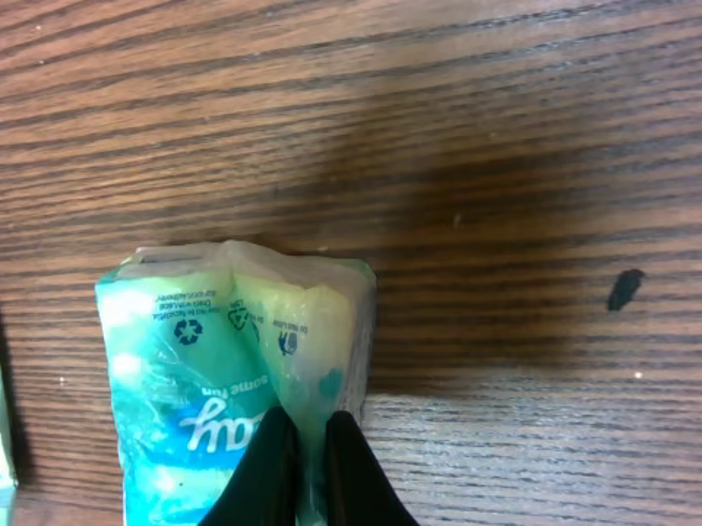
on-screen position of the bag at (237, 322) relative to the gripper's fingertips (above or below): above
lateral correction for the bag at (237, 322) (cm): left by 1.6
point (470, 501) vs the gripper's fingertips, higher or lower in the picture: lower
